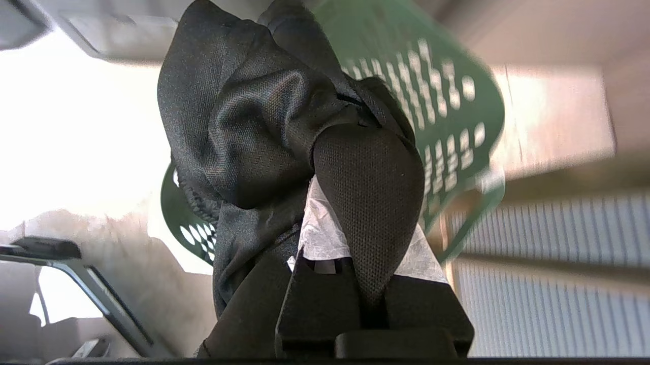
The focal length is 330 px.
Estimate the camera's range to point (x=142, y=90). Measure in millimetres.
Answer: 615 millimetres.
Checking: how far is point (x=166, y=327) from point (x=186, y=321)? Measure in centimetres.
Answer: 3.2 centimetres.
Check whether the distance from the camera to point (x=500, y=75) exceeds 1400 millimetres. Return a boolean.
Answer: False
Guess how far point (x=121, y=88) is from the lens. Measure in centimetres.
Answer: 60.8 centimetres.
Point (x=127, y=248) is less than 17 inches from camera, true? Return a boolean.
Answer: False
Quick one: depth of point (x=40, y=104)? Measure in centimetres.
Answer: 57.8 centimetres.
